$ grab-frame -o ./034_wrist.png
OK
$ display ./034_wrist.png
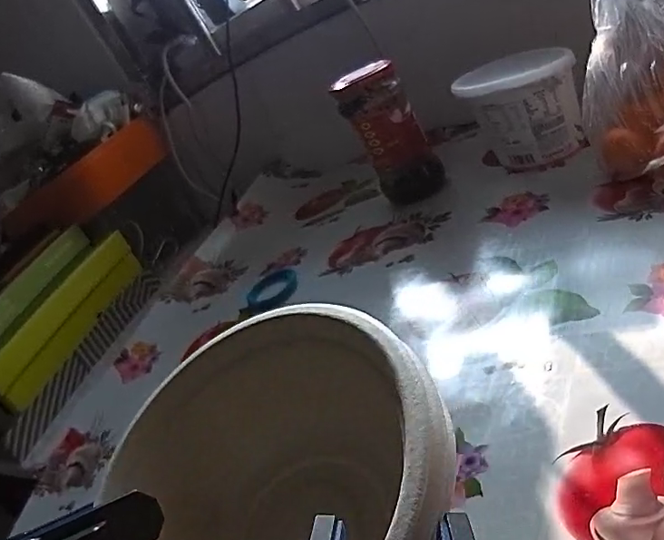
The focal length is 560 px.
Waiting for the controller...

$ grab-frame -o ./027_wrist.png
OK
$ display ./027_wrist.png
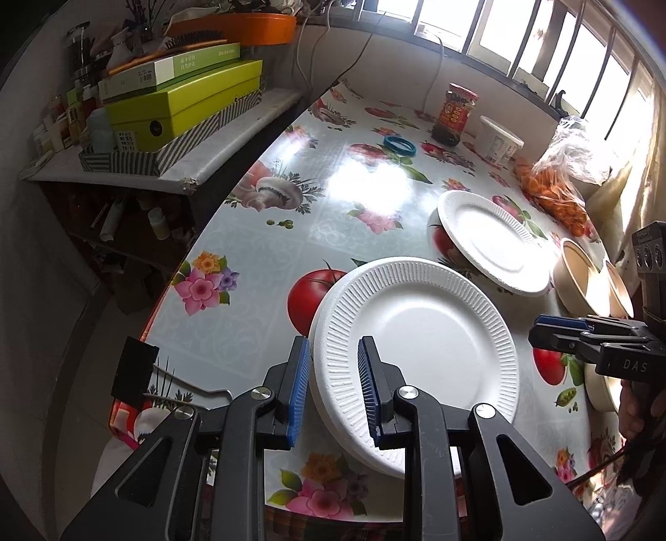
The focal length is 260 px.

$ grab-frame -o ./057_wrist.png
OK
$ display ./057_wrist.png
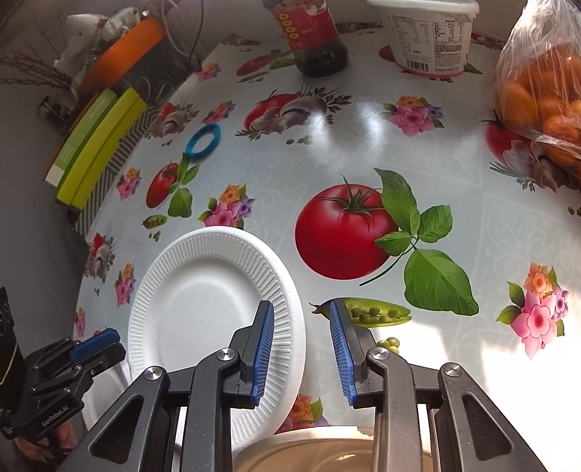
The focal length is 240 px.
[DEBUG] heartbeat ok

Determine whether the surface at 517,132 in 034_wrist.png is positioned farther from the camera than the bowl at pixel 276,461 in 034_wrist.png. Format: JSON {"answer": true}
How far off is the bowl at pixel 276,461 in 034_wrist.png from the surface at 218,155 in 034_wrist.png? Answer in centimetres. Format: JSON {"answer_cm": 68.2}
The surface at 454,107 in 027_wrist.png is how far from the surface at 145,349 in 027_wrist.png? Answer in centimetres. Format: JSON {"answer_cm": 59.1}
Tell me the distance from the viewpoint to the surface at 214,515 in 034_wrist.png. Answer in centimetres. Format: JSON {"answer_cm": 18.9}
